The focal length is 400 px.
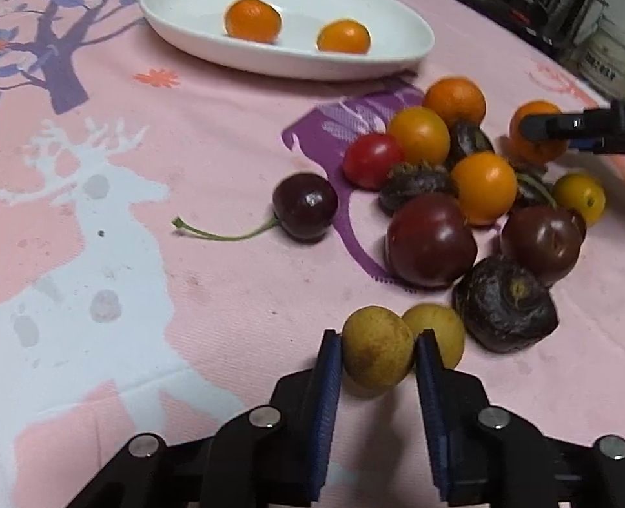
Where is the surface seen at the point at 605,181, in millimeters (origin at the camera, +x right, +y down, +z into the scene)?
(248, -63, 269)

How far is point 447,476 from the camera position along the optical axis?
0.062 metres

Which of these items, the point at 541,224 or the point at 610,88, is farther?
the point at 610,88

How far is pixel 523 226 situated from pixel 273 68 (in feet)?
0.564

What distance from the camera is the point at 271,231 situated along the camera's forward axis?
17.7 cm

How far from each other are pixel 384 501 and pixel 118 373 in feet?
0.328

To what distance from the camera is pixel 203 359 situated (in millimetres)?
135

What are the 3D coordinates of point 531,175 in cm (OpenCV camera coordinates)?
(13.5, -4.9, 21.7)

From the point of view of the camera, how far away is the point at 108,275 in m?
0.146

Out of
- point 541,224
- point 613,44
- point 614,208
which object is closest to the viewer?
point 541,224

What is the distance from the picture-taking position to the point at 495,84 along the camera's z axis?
1.096 feet

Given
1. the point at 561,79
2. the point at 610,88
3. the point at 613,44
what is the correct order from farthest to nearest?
the point at 610,88
the point at 613,44
the point at 561,79

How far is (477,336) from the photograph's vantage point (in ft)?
0.492

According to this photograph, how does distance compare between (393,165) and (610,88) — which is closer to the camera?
(393,165)

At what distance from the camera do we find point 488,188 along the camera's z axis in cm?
18.2

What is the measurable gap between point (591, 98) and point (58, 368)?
0.569 meters

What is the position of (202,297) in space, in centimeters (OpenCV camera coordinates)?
(-4.3, 1.7, 15.0)

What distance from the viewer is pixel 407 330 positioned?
12.1 cm

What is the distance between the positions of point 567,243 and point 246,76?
0.221 meters

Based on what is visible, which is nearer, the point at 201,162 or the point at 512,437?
the point at 512,437

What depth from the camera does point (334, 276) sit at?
6.62 inches

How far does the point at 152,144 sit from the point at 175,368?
0.401 feet

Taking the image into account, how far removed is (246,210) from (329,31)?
163 millimetres
